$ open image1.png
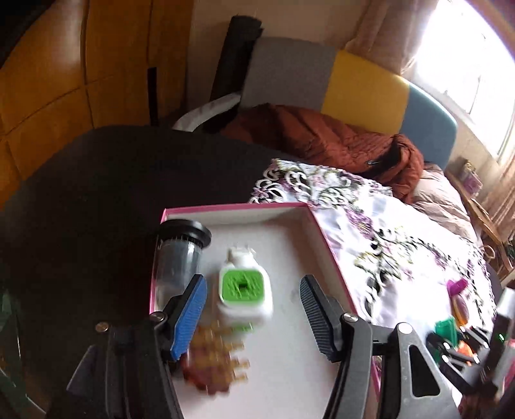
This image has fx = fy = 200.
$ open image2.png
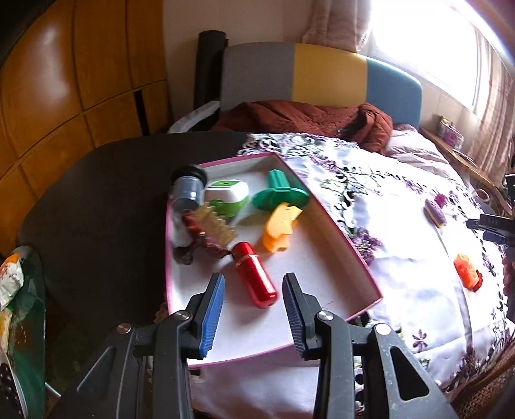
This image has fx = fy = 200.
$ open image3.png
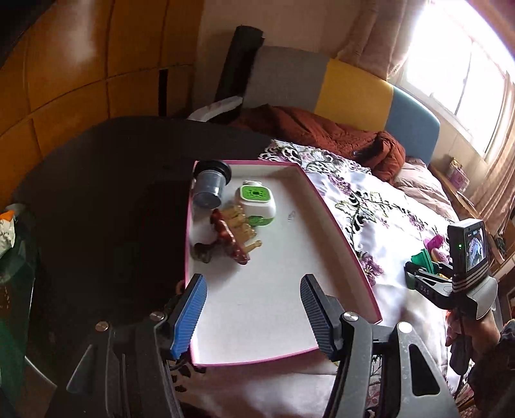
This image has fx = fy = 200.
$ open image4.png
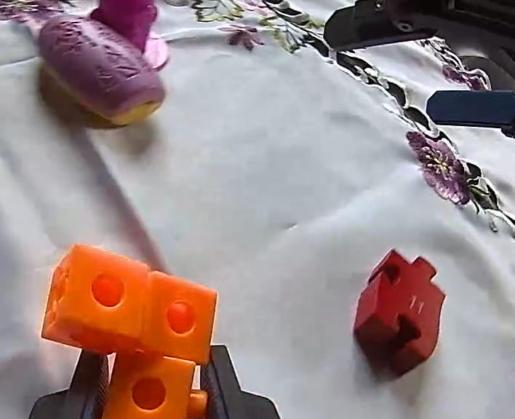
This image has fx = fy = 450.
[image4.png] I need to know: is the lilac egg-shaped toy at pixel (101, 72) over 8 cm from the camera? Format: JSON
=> {"estimate": true}
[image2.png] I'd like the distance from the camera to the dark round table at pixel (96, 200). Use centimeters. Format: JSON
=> {"estimate_cm": 32.2}
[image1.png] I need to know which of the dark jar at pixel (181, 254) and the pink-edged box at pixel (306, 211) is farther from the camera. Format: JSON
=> {"estimate": "pink-edged box"}
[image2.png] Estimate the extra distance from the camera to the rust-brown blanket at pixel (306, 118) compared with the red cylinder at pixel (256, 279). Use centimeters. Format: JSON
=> {"estimate_cm": 51.6}
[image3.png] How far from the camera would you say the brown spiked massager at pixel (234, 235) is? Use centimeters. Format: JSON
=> {"estimate_cm": 18.9}
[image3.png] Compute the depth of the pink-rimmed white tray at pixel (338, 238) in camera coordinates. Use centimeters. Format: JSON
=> {"estimate_cm": 24.5}
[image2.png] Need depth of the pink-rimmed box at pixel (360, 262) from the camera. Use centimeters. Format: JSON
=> {"estimate_cm": 17.9}
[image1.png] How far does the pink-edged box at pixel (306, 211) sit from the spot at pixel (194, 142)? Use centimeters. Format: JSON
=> {"estimate_cm": 30.1}
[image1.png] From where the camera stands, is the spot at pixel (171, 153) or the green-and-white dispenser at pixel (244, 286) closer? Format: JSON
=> {"estimate": "green-and-white dispenser at pixel (244, 286)"}
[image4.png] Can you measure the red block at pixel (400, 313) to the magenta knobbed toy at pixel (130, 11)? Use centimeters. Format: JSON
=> {"estimate_cm": 18.0}
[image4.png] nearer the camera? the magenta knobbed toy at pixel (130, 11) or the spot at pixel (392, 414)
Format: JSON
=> {"estimate": "spot at pixel (392, 414)"}
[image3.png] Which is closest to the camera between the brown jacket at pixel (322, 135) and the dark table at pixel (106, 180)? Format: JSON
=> {"estimate": "dark table"}
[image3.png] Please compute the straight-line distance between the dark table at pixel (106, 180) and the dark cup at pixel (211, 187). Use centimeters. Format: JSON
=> {"estimate_cm": 23.1}
